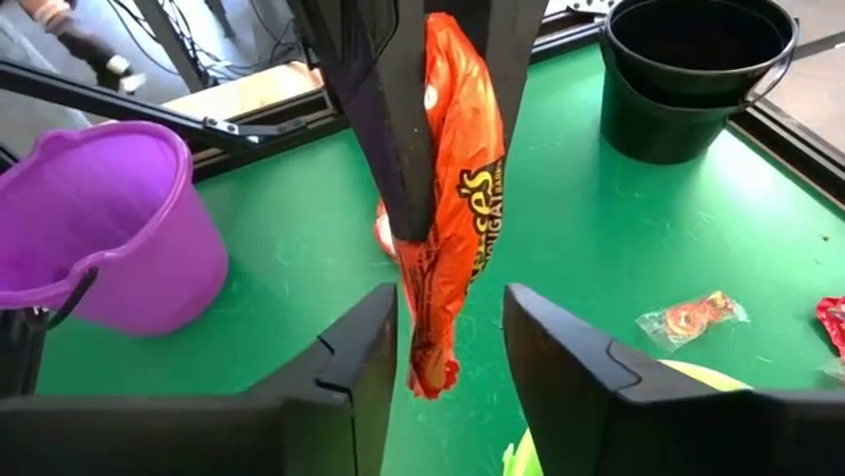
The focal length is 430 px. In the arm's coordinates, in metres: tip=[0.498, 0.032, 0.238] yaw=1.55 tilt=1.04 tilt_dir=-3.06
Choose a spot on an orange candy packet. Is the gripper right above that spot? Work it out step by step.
Orange candy packet: at (449, 198)
Where the gripper would land: (460, 308)
Gap right in the image ≈ 0.001 m
Gap up in the image ≈ 0.006 m
Image right, in the arm's axes = (cos(yaw), sin(yaw)) = (cos(1.55), sin(1.55)) = (0.021, 1.000)
Image up, in the arm's axes = (-sin(yaw), cos(yaw)) = (-1.000, 0.021)
Move = gap right * image right + gap up * image up = 0.001 * (0.021, 1.000) + 0.006 * (-1.000, 0.021) = (-0.006, 0.001) m
Goal = tip + move = (0.498, 0.032) + (-0.006, 0.001) = (0.492, 0.033) m
Distance to move = sqrt((-0.006)^2 + 0.001^2) = 0.006 m
Lined up (within 0.02 m)? 0.006 < 0.02, so yes
